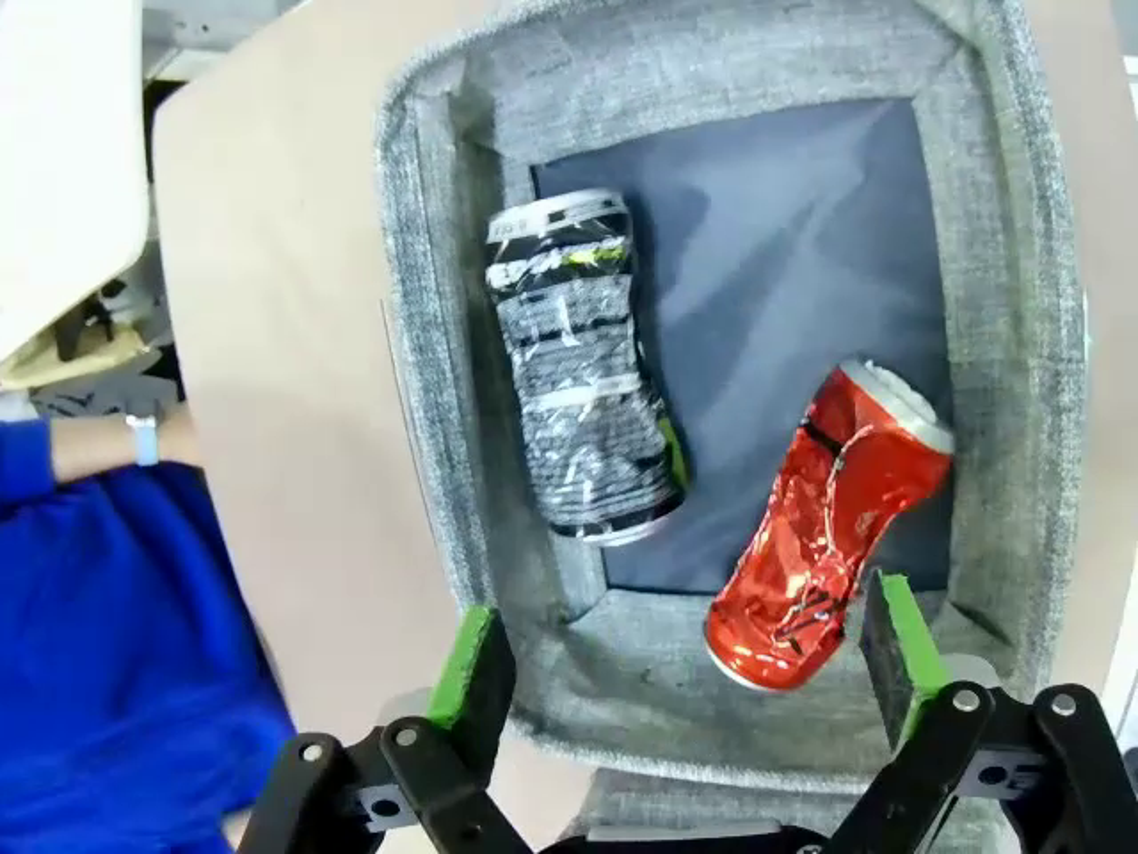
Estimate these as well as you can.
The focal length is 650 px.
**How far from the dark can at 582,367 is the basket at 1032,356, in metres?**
My estimate is 0.157 m.

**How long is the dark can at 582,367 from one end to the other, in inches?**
About 5.3 in.

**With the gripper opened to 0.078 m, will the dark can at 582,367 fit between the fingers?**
yes

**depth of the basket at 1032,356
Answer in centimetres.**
The camera is 15.7 cm from the basket at 1032,356.

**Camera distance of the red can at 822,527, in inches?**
Roughly 8.5 in.

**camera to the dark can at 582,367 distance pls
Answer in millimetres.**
Close to 241 mm.

